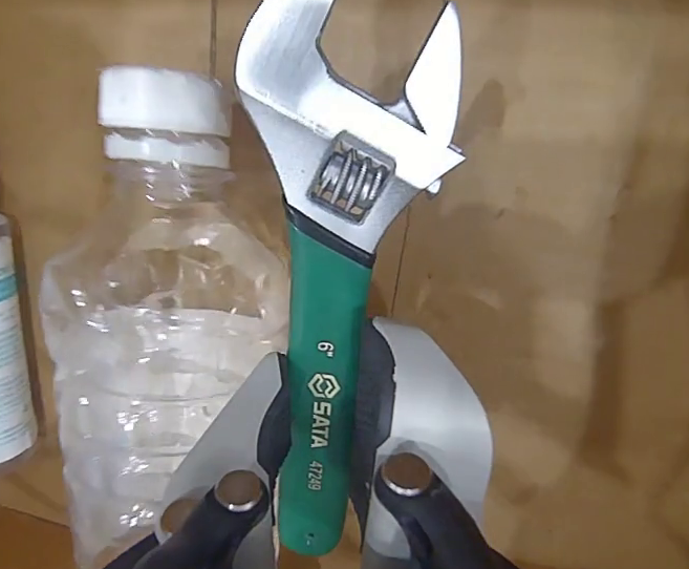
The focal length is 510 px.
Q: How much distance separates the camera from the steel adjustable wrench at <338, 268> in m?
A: 0.109
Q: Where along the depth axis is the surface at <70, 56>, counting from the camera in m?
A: 0.152
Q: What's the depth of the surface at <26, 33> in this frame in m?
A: 0.153
